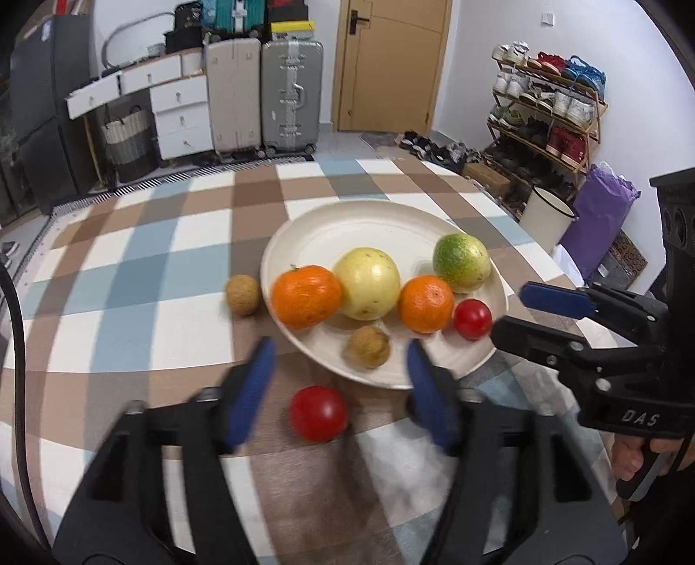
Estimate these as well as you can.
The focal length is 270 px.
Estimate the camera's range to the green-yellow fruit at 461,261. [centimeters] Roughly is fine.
19 cm from the camera.

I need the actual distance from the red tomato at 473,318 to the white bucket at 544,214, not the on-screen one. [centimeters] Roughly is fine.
My estimate is 109 cm.

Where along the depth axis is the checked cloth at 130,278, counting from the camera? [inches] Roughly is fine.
The camera is 8 in from the checked cloth at 130,278.

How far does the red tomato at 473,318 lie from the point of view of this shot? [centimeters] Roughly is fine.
It's about 17 cm away.

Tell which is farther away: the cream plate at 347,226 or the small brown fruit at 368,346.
Looks like the cream plate.

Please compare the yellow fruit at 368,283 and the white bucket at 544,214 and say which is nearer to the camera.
The yellow fruit, I think.

